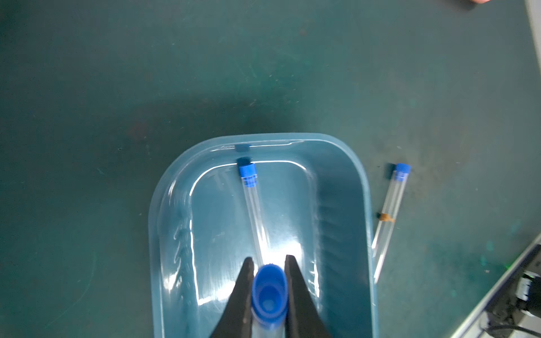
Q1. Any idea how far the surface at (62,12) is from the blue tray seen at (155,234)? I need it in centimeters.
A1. 18.1cm

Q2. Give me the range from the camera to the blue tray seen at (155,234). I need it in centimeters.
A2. The camera is 11.0cm from the blue tray seen at (155,234).

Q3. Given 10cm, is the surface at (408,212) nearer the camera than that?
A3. No

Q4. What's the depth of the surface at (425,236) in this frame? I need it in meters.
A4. Depth: 0.271m.

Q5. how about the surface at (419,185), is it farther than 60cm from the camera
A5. No

